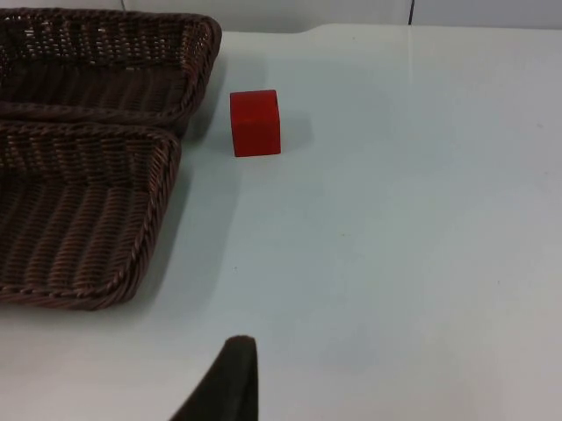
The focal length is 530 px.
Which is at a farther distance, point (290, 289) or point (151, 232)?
point (290, 289)

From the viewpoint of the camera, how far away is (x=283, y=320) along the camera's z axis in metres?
0.443

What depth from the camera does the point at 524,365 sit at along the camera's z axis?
0.411 m

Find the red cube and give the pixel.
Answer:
[255, 123]

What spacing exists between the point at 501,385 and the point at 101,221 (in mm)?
369

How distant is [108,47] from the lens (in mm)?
652

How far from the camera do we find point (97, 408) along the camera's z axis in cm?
40.1

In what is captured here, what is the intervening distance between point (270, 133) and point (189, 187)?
0.101 metres

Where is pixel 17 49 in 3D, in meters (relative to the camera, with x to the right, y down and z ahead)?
(-0.323, -0.217, 0.664)

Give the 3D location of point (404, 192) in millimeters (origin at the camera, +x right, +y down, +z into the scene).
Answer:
(124, -33, 533)

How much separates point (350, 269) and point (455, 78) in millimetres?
318

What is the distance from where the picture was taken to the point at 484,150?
1.865 ft

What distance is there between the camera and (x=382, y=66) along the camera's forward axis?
67.3 centimetres

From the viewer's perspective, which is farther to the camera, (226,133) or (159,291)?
(226,133)

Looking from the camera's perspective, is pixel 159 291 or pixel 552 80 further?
pixel 552 80

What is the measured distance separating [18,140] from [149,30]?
0.211 meters

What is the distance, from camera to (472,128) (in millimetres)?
592

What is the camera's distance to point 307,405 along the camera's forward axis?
39.6 cm
